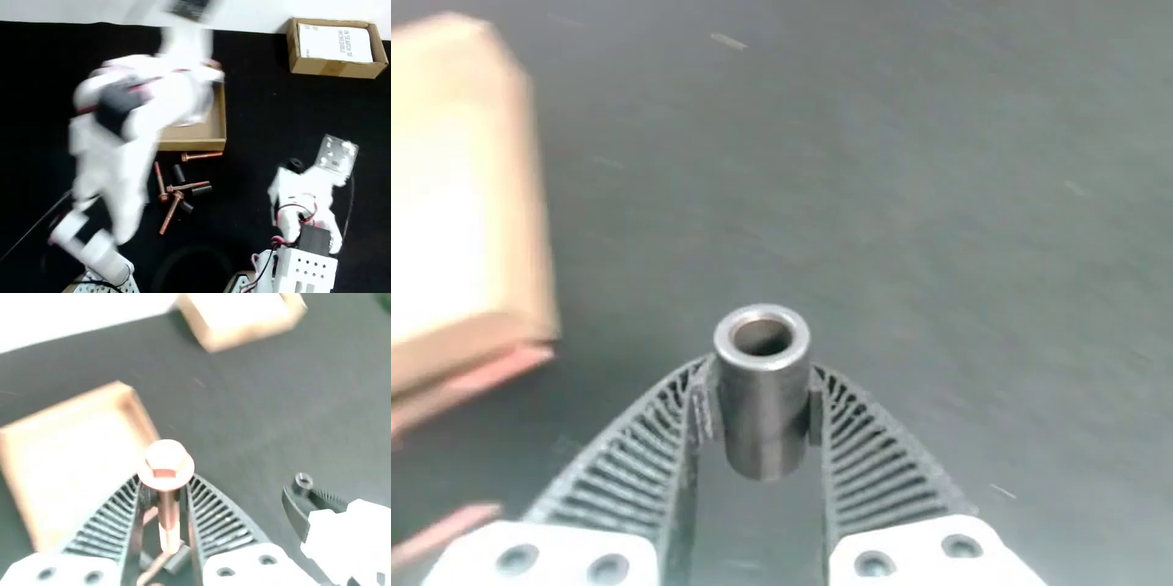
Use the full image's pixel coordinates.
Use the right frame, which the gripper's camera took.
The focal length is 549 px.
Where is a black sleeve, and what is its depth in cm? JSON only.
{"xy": [761, 409], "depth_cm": 11.4}
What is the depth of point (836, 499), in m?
0.089
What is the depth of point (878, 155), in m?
0.254
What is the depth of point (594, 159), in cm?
27.0
